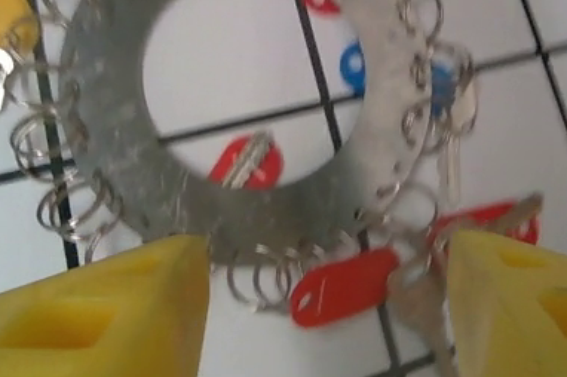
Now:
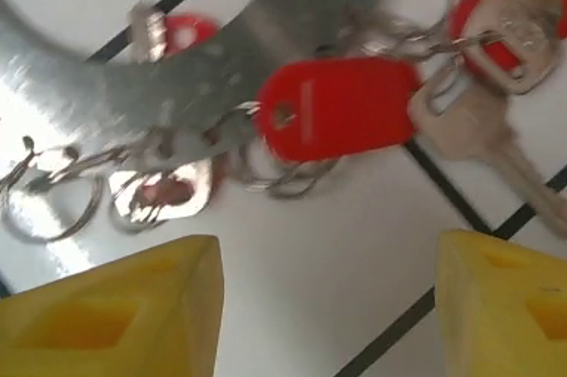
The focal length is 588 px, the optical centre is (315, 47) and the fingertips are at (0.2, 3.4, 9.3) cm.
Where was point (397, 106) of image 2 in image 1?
[380, 276]
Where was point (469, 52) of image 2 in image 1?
[436, 252]
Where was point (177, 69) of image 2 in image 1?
[238, 198]
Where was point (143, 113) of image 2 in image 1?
[201, 218]
